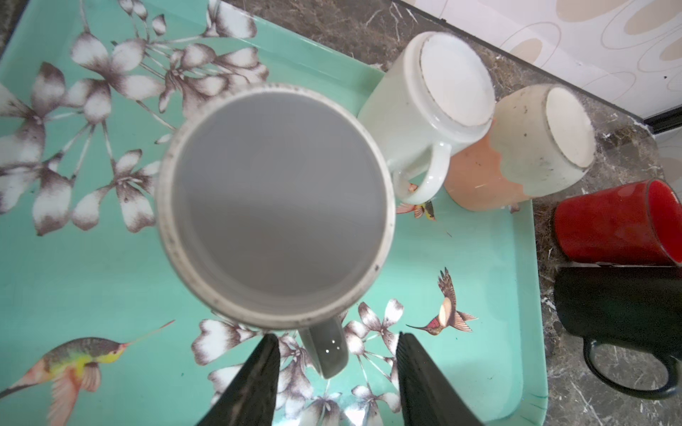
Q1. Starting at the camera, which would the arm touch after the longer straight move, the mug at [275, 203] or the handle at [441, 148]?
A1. The handle.

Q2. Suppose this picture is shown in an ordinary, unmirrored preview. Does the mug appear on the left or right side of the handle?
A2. Left.

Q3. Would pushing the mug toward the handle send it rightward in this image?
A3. Yes.

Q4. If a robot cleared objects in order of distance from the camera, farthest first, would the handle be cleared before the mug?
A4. Yes.

